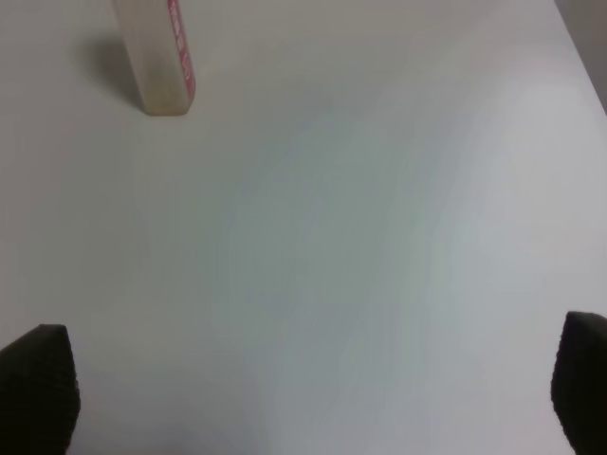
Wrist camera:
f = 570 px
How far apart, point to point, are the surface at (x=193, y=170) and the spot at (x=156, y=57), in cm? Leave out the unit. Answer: 9.1
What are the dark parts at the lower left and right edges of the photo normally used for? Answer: Gripping objects
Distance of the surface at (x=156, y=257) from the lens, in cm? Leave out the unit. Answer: 40.3
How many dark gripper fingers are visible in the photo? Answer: Two
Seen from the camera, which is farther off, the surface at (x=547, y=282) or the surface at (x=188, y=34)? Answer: surface at (x=188, y=34)
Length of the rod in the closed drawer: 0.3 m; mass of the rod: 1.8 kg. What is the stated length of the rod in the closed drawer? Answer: 0.3 m
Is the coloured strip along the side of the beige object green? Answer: No, it is pinkish red.
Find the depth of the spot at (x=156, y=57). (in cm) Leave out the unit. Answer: 44.9
